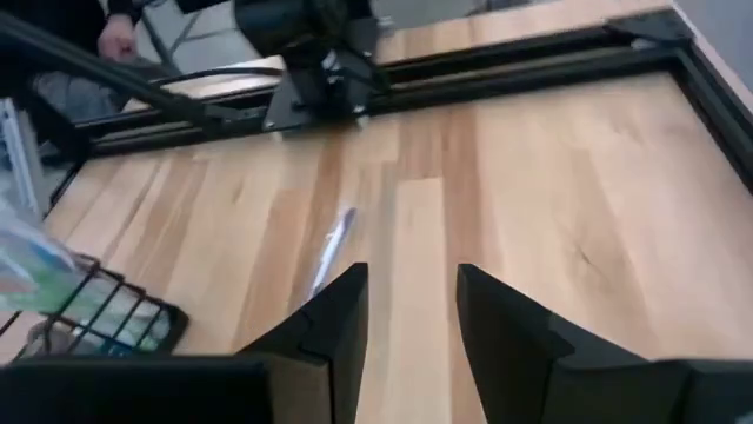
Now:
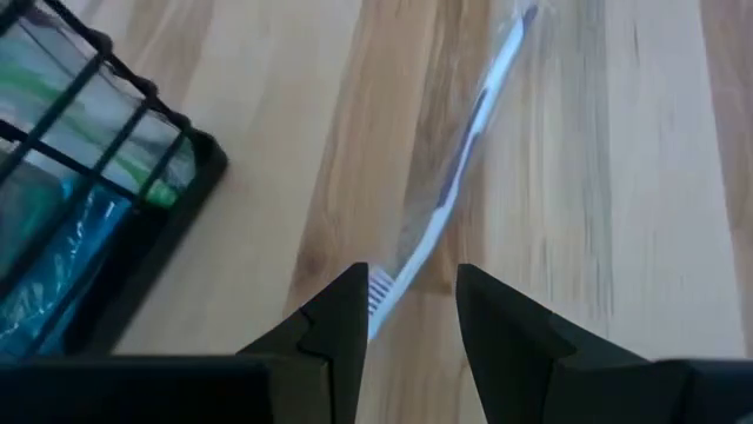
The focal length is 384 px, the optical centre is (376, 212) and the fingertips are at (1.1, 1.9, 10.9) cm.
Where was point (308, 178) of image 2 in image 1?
[233, 323]
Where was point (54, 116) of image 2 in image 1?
[97, 314]
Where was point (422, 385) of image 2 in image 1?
out of view
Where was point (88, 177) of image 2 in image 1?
[110, 341]
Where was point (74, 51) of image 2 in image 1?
[109, 284]
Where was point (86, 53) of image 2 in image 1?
[114, 284]
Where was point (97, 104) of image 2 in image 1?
[117, 304]
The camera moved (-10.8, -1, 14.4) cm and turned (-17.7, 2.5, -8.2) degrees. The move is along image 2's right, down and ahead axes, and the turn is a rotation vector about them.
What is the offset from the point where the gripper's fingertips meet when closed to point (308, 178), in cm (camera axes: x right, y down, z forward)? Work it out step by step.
Match in image 1: (233, 323)
Lens distortion: small
Corrected for the turn = (233, 323) rotated by (17.7, -2.5, 8.2) degrees = (213, 180)
Disparity in x = 213 - 308 = -95 px
Pixels from centre = 213 - 376 = -163 px
Depth = (focal length · move right - pixels from centre · move ahead) / disparity = (384 · (-10.8) - (-163) · 14.4) / (-95) = (-4147.2 - (-2347.2)) / (-95) = -1800 / (-95) = 18.9 cm
Right of the camera = (x - centre x) · depth / focal length = (308 - 376) · 18.9 / 384 = -3.3 cm
Down from the camera = (y - centre y) · depth / focal length = (178 - 212) · 18.9 / 384 = -1.7 cm
From the fingertips = (right, down, depth) - fingertips = (-3.3, -1.7, 18.9) - (1.1, 1.9, 10.9) = (-4.4, -3.6, 8.0) cm
Is that point where the fingertips would close? no
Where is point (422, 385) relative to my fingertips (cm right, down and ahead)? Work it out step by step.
Match in image 1: out of view, so can't triangulate
Depth by eye ≈ 14.7 cm
Right of the camera = (x - centre x) · depth / focal length = (422 - 376) · 14.7 / 384 = 1.8 cm
Down from the camera = (y - centre y) · depth / focal length = (385 - 212) · 14.7 / 384 = 6.6 cm
From the fingertips = (right, down, depth) - fingertips = (1.8, 6.6, 14.7) - (1.1, 1.9, 10.9) = (0.7, 4.7, 3.8) cm
Is that point where the fingertips would close? no
